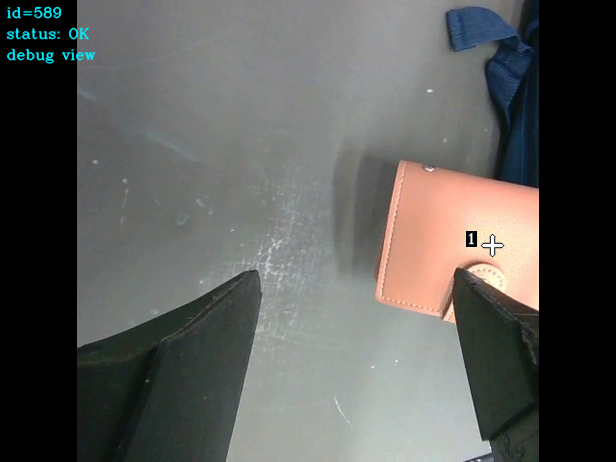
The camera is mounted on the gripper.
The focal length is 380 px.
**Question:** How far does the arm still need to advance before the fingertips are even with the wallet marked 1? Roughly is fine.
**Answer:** Something like 3cm.

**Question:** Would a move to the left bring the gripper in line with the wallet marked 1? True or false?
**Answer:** false

